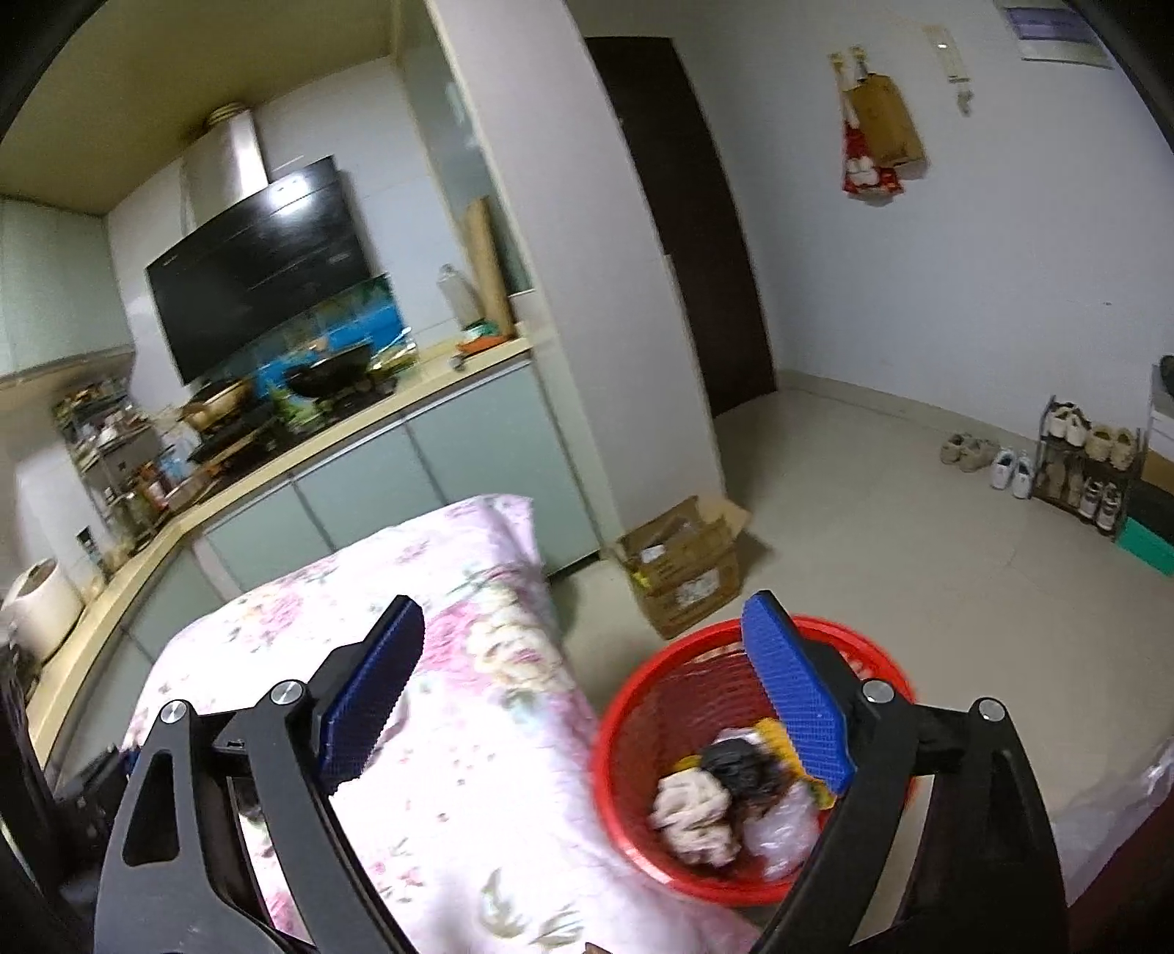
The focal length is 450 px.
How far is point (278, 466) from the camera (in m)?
1.01
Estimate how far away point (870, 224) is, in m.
1.28
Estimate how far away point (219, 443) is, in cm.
103.3
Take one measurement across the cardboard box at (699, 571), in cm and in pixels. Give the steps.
True size ≈ 29.7 cm
Opposite edges: (665, 512), (720, 608)
Size in pixels = √((720 - 665)² + (608 - 512)²) = 111 px
